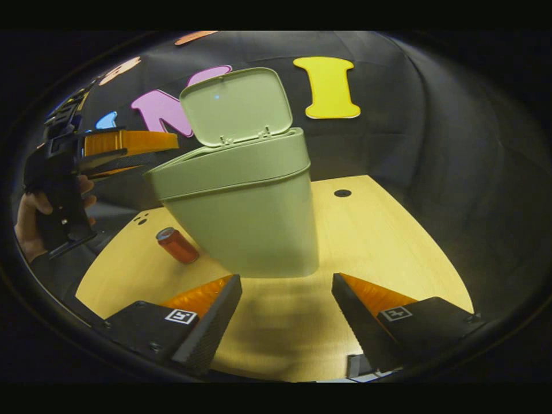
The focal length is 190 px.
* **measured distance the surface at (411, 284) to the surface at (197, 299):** 36.0 centimetres
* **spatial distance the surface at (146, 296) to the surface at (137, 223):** 55.4 centimetres
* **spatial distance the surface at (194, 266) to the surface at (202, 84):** 48.8 centimetres
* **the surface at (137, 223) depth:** 73.4 centimetres
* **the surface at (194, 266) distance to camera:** 42.7 centimetres
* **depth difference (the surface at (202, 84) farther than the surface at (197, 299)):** 15.5 centimetres
